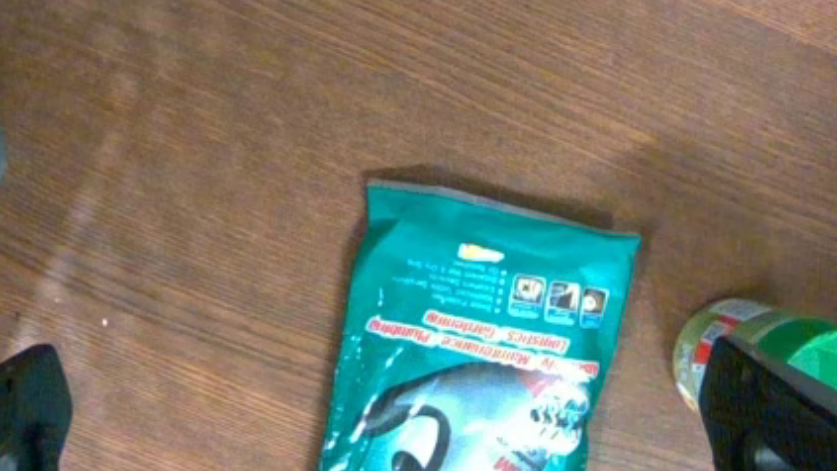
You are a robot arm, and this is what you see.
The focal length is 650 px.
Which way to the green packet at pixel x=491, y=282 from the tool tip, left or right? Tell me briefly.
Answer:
I'm going with right.
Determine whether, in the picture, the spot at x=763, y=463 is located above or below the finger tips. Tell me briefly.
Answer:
The spot at x=763, y=463 appears below the finger tips in the picture.
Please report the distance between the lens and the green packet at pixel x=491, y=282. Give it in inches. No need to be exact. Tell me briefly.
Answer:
Estimated at 12 inches.
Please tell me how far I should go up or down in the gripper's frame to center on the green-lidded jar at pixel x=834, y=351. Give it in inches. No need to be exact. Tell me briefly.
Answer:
Move 5 inches down.
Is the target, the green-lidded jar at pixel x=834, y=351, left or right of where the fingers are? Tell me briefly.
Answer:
I'd say right.
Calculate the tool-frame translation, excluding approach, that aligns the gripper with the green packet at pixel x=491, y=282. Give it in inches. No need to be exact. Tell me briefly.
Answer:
It's 2 inches right and 5 inches down.
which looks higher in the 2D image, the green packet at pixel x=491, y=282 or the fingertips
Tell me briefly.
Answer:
The green packet at pixel x=491, y=282 is higher in the 2D image.
